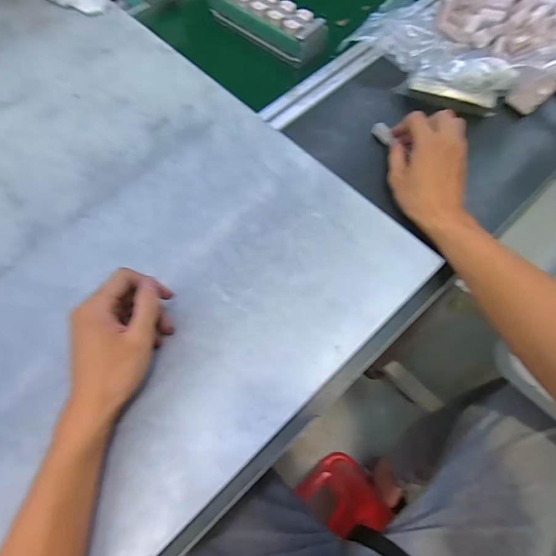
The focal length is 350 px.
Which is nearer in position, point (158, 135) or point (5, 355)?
point (5, 355)

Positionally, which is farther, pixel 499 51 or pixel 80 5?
pixel 80 5

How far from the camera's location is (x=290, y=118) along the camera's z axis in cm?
50.1

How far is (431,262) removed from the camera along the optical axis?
14.72 inches

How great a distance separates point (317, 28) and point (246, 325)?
462 millimetres

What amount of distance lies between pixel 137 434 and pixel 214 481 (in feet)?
0.269

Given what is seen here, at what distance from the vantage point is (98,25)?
548 mm

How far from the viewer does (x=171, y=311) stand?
350 mm

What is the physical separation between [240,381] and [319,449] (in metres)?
0.793

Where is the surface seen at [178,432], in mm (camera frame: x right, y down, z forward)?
(-92, 143, 310)

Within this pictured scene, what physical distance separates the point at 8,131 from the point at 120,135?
15.8 centimetres

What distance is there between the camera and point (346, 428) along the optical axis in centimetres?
102.6

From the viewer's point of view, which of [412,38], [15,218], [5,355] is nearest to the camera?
[5,355]

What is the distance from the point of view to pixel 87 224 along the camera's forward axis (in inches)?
15.82

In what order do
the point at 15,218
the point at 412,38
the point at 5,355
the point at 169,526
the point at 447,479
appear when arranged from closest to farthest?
the point at 169,526 < the point at 5,355 < the point at 15,218 < the point at 447,479 < the point at 412,38

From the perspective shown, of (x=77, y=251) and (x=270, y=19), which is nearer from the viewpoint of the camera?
(x=77, y=251)

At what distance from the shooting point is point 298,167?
0.429m

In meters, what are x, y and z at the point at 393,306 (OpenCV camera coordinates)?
(0.117, 0.030, 0.352)

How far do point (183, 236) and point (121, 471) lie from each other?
0.239 m

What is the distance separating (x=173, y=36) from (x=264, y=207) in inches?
20.52

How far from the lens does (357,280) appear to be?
0.367 metres

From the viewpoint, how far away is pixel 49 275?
371mm

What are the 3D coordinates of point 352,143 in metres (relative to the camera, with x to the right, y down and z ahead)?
(0.100, -0.179, 0.482)
